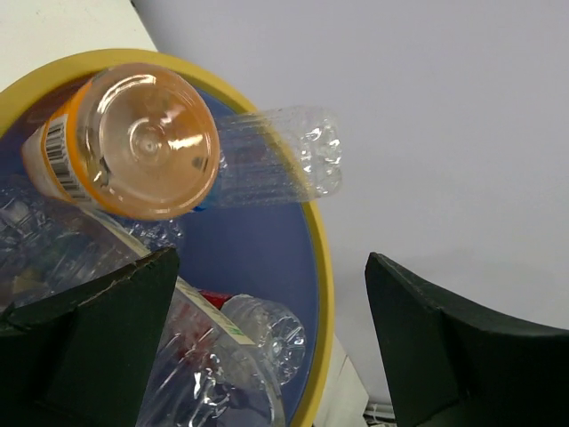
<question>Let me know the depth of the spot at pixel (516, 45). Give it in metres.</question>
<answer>approx. 0.403 m</answer>
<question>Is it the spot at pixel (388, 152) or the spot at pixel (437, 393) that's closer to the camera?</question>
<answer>the spot at pixel (437, 393)</answer>
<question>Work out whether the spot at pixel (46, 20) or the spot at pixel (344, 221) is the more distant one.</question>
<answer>the spot at pixel (344, 221)</answer>
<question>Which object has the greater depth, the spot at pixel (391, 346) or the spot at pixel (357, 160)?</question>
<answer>the spot at pixel (357, 160)</answer>
